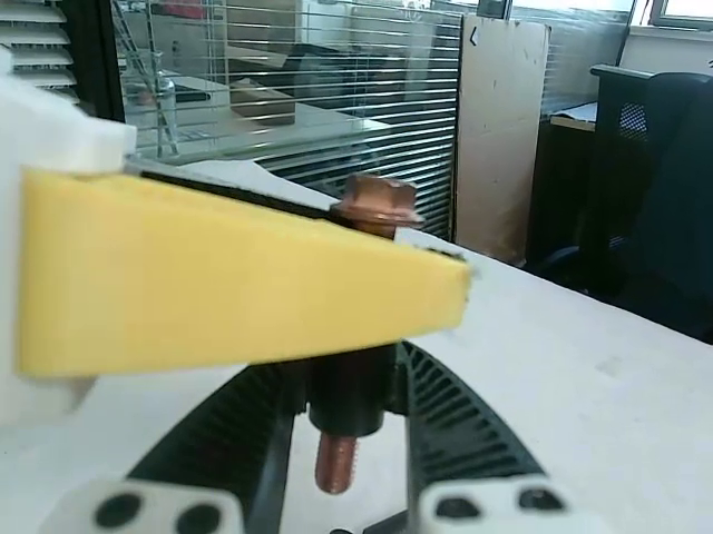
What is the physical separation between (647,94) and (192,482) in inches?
24.29

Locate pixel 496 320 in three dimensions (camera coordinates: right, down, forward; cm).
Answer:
(11.1, 4.6, 43.1)

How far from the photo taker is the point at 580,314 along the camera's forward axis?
0.449 meters

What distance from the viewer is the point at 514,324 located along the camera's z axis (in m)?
0.427

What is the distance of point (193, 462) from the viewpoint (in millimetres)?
85

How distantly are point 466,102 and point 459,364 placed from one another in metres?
1.425

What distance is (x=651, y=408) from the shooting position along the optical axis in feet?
1.115

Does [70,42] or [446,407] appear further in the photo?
[70,42]

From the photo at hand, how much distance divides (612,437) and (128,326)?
0.321 metres

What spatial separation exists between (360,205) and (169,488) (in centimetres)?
6.8

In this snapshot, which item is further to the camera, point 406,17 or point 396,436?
point 406,17

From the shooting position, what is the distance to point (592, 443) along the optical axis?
0.308 meters

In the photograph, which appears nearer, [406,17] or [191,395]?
[191,395]

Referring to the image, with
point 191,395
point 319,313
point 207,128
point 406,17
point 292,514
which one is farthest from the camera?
point 406,17

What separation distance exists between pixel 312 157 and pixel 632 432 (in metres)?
1.066

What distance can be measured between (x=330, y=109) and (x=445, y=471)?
1.282 meters

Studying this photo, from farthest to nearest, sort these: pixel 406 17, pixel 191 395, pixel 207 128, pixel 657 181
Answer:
pixel 406 17
pixel 207 128
pixel 657 181
pixel 191 395

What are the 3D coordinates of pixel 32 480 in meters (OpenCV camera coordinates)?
(-0.173, 0.110, 0.259)

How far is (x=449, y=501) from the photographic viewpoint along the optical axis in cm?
7.6

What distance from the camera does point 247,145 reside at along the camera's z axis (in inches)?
44.28

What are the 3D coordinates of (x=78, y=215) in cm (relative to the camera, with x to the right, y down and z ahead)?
(-3.7, -0.7, 6.4)

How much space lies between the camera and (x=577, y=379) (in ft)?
1.194

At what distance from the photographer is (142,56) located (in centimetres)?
87.8
